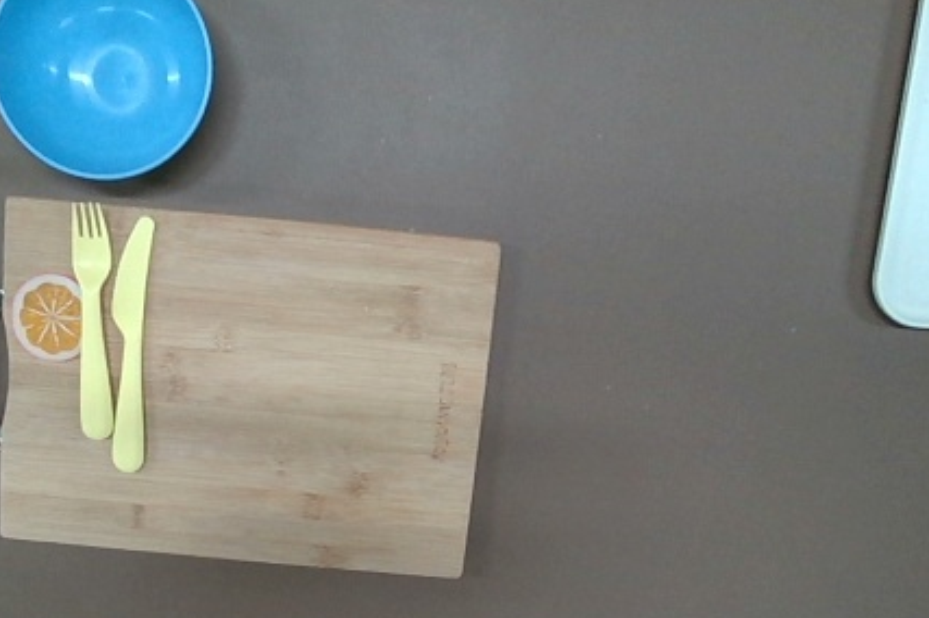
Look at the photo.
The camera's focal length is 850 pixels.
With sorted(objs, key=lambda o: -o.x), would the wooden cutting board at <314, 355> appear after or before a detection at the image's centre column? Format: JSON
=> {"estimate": "after"}
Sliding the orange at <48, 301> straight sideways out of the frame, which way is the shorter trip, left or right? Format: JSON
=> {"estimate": "left"}
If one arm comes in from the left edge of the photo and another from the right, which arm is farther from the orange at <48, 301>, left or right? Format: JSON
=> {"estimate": "right"}
